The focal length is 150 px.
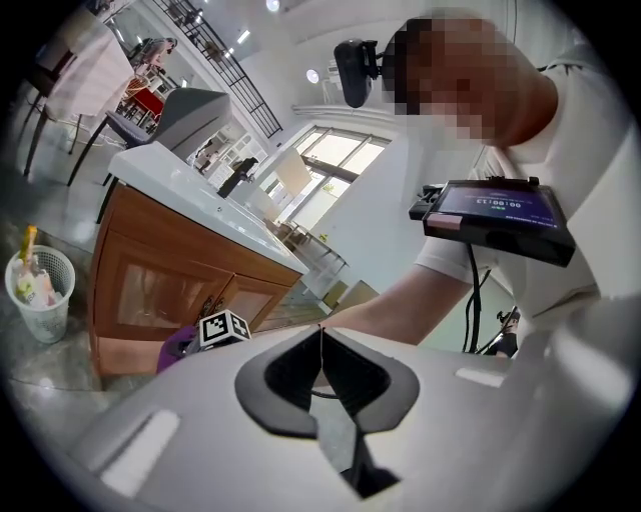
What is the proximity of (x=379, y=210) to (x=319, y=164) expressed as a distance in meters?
2.599

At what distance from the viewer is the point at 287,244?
114.37 inches

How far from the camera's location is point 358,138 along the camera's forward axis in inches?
168.14

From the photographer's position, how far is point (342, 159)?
4.161 metres

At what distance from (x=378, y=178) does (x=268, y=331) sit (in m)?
3.606

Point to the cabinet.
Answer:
[169,291]

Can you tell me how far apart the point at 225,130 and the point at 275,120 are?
2240 mm

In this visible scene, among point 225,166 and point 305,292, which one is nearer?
point 305,292

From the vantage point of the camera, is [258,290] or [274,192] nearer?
[258,290]

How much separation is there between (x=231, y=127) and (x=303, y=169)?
4.837 m

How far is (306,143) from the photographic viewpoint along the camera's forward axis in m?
5.094

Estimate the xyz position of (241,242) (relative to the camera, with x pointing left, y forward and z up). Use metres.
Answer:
(0.178, 0.323, 0.025)

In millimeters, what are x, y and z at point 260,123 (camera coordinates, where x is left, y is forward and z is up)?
(2400, 4829, 5341)

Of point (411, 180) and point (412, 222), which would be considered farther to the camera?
point (412, 222)

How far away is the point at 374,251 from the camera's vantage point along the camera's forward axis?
274.3 centimetres

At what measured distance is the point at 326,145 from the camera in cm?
466.7

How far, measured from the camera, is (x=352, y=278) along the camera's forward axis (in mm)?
2733

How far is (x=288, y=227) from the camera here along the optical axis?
2715 millimetres
